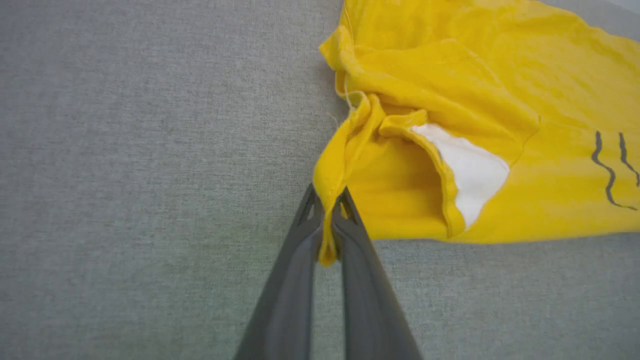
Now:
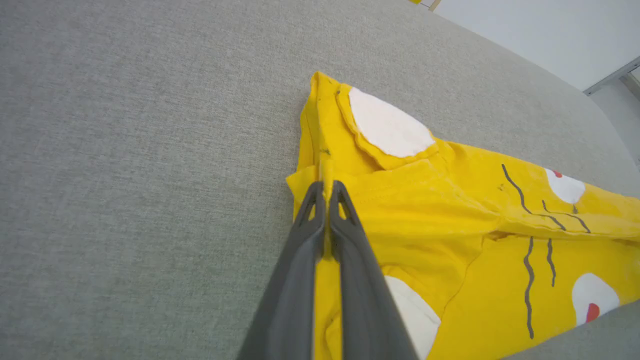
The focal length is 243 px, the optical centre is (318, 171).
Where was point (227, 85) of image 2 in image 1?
[242, 107]
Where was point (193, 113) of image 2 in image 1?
[209, 151]
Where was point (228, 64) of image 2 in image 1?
[239, 80]
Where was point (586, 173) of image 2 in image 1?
out of view
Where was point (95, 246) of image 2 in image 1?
[129, 327]
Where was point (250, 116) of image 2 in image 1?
[274, 142]
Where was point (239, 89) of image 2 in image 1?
[256, 109]
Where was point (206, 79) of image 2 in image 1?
[217, 104]
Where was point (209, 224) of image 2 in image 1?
[246, 285]
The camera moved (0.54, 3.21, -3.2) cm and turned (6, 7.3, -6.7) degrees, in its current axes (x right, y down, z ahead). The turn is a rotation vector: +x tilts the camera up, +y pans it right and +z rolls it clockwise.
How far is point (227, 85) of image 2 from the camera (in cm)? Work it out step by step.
Same point in image 1: (242, 107)
Lens distortion: small
With the camera's turn undone = (242, 107) rotated by (-6, -7.3, 6.7) degrees = (216, 121)
Disparity in y = 121 - 85 = 36 px
Pixels from centre = 121 - 171 = -50 px
Depth = (focal length × move down - pixels from centre × move ahead) / disparity = (243 × 3.21 - (-50) × (-3.2)) / 36 = (780.03 - 160) / 36 = 620.03 / 36 = 17.2 cm
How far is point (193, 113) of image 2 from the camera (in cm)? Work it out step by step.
Same point in image 1: (209, 151)
Lens distortion: small
With the camera's turn undone = (209, 151) rotated by (-6, -7.3, 6.7) degrees = (172, 161)
Disparity in y = 161 - 113 = 48 px
Pixels from centre = 161 - 171 = -10 px
Depth = (focal length × move down - pixels from centre × move ahead) / disparity = (243 × 3.21 - (-10) × (-3.2)) / 48 = (780.03 - 32) / 48 = 748.03 / 48 = 15.6 cm
